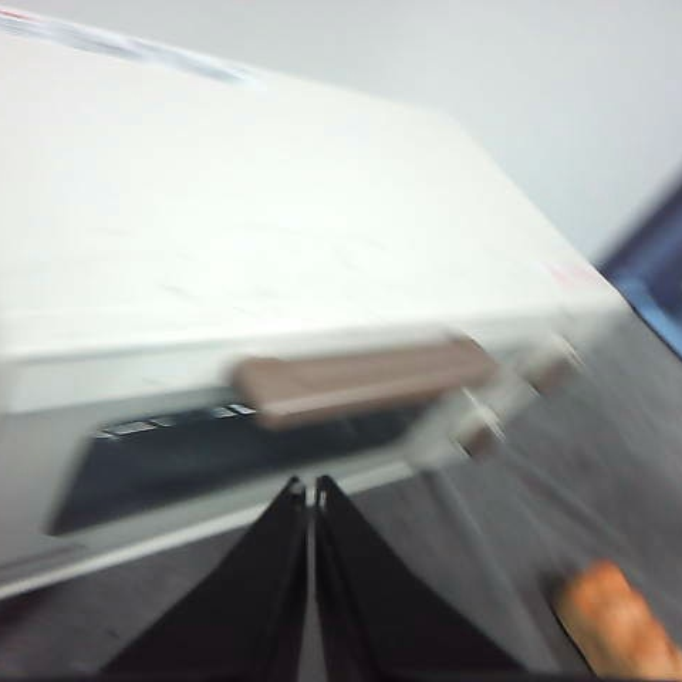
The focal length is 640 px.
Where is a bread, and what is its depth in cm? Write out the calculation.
Location: (617, 620)
Endpoints: (582, 656), (649, 607)
Span in the image = sqrt((649 - 582)^2 + (656 - 607)^2) = 83 px
True span: about 6.1 cm
Distance from the camera = focal length * true span / span in the image = 640 * 6.1 / 83 = 47.0 cm
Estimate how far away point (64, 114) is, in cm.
25.7
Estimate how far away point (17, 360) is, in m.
0.176
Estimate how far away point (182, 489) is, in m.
0.306
